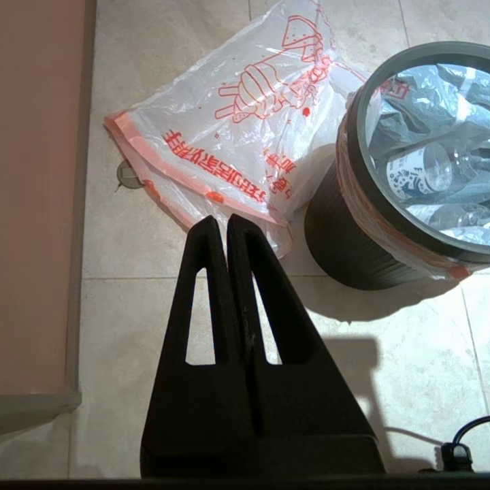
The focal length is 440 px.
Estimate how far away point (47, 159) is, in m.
0.531
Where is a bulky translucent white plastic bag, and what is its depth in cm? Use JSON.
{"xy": [226, 140], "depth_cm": 73.0}
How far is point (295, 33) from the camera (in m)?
0.792
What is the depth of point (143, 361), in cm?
64.3
